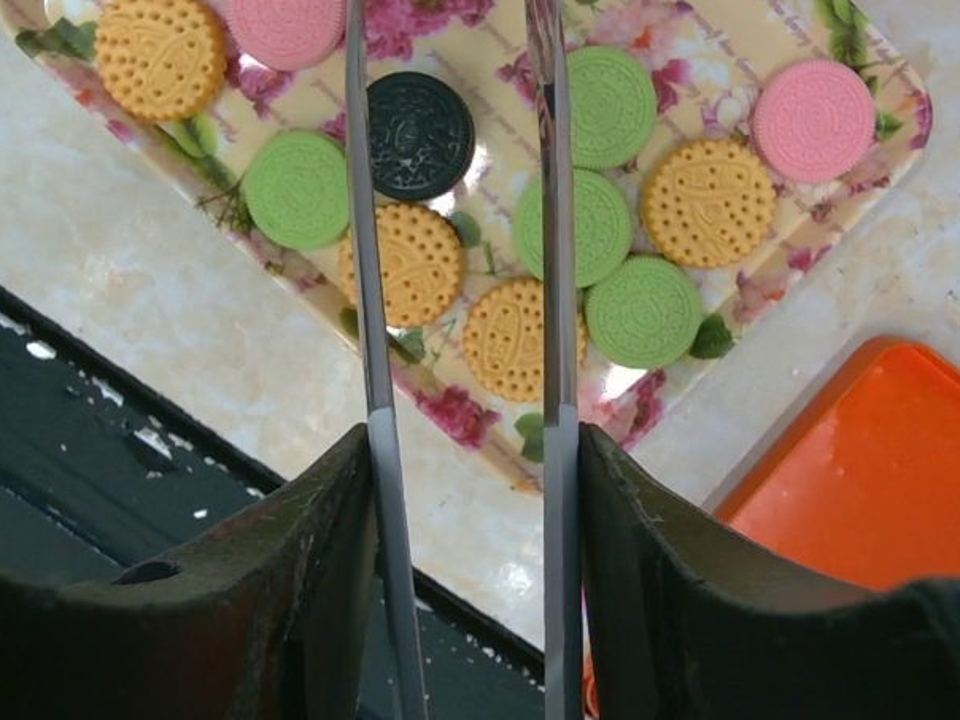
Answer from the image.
An arrow drawn on the photo from the black cookie @ 421,131 to the pink cookie @ 814,104 points which way horizontally, left or right? right
If an object at the centre and the orange cookie @ 159,32 were listed from right to left, would the orange cookie @ 159,32 be listed after or before the centre object? after
From the camera's view, to catch the pink cookie @ 814,104 before it topples sideways into the orange cookie @ 159,32, put the support on its left or right side? left
If the floral tray @ 716,19 were nudged toward the picture's centre line, which way would it travel, left or right? left
